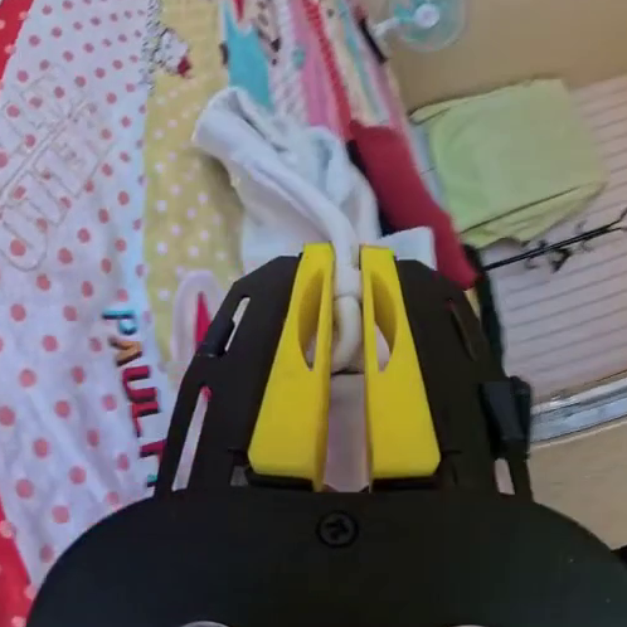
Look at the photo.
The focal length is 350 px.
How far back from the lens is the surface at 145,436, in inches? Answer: 7.6 in
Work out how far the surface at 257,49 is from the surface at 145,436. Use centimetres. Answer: 48.6 cm
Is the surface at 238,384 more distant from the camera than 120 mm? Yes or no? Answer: no
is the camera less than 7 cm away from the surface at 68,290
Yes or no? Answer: no
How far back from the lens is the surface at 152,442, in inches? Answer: 7.7 in
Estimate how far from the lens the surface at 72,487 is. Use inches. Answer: 5.7 in
